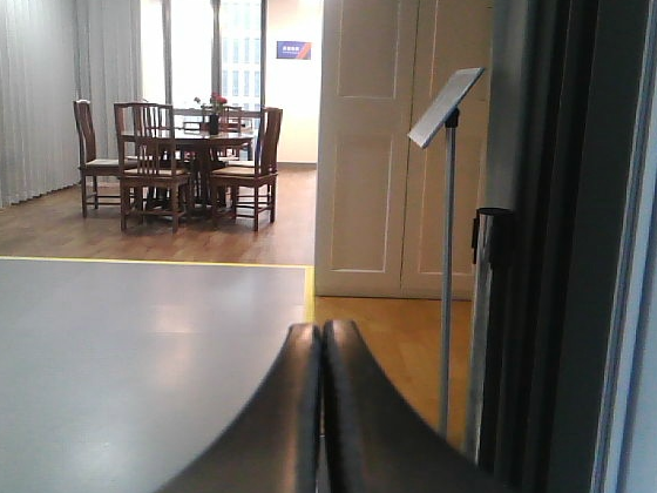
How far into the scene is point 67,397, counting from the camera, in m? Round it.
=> 2.0 meters
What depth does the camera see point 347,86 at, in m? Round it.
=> 2.9 meters
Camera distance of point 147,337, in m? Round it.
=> 2.5 meters
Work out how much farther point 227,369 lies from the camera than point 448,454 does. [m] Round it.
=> 2.2 meters
